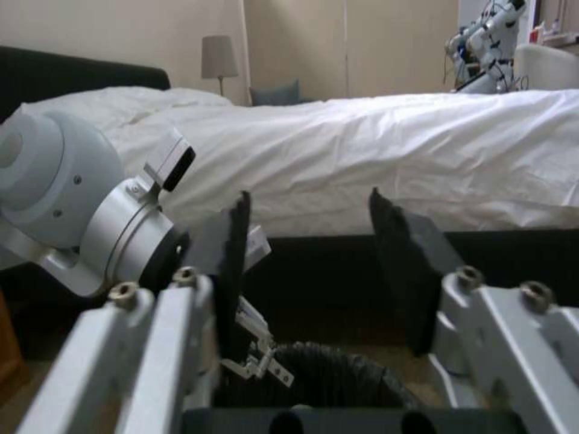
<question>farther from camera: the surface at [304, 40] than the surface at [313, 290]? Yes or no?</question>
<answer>yes</answer>
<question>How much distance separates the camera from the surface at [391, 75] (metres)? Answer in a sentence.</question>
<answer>I'd say 3.29m.</answer>
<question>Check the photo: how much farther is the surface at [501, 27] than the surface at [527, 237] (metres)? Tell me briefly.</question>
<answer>Something like 1.51m.</answer>
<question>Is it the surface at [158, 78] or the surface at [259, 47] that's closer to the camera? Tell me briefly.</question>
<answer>The surface at [158, 78].</answer>
